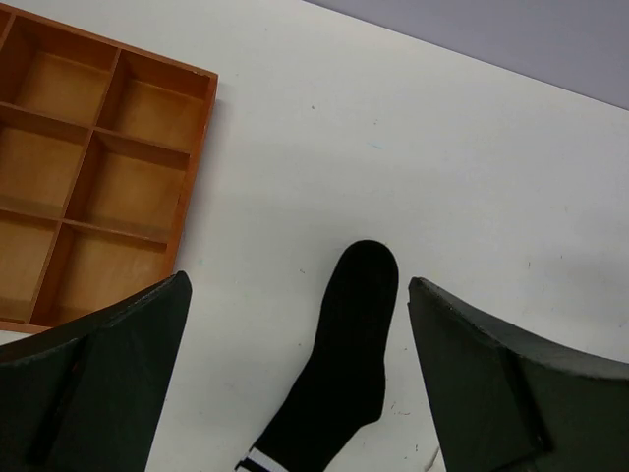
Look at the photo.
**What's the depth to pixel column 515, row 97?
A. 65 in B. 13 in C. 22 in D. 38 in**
C

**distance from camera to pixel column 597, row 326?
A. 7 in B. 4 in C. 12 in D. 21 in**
D

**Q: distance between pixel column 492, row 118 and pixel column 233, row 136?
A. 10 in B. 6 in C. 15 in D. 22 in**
C

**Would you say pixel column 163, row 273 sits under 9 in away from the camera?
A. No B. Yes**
A

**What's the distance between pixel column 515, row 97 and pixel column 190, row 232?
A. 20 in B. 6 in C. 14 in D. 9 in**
A

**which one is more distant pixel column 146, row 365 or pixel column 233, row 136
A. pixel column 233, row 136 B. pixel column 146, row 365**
A

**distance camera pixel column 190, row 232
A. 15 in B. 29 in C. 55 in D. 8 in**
A

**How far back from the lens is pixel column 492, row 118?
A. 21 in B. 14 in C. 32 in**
A

